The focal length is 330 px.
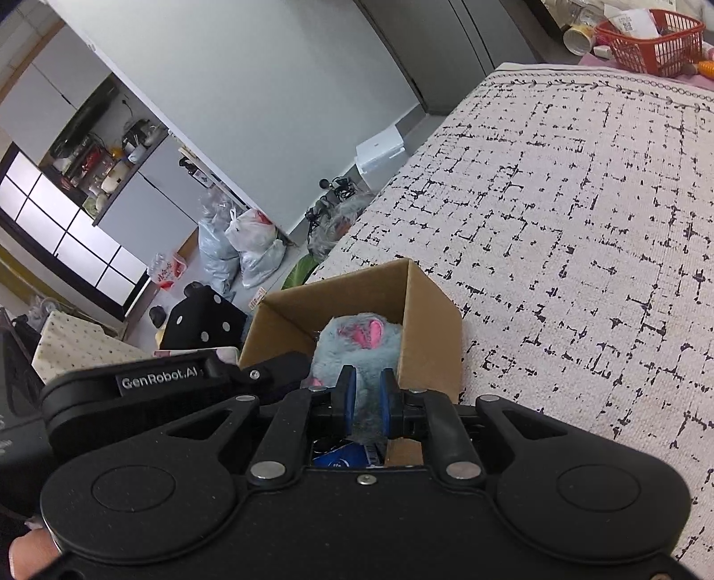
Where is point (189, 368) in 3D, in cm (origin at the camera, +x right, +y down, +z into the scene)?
(-7.3, 3.1, 12.0)

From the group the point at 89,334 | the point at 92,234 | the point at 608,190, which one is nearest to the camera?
the point at 608,190

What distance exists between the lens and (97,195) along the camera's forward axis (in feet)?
5.681

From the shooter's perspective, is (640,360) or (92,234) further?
(92,234)

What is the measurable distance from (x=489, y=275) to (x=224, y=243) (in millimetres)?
1354

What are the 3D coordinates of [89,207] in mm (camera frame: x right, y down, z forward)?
(-2056, -643, 1769)

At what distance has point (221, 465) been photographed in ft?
0.178

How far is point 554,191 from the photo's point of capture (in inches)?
10.90

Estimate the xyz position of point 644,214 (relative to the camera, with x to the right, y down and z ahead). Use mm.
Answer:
(239, -68, 207)

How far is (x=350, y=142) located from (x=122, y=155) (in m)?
1.821

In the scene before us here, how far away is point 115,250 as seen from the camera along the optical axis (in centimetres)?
221.0

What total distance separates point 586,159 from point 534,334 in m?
0.201

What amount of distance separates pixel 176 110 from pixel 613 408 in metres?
1.310

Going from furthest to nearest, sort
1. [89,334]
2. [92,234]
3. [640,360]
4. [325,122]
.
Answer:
1. [92,234]
2. [325,122]
3. [89,334]
4. [640,360]

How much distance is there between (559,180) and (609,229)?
80 mm

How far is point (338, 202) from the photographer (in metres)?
1.242

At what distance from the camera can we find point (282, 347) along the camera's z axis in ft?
0.966

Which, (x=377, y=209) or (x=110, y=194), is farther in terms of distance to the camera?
(x=110, y=194)

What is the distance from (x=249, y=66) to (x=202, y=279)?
126.5cm

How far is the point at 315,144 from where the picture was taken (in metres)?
1.241

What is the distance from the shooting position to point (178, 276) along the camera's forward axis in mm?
2039

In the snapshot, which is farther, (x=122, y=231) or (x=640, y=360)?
(x=122, y=231)

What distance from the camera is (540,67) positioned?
39.1 centimetres
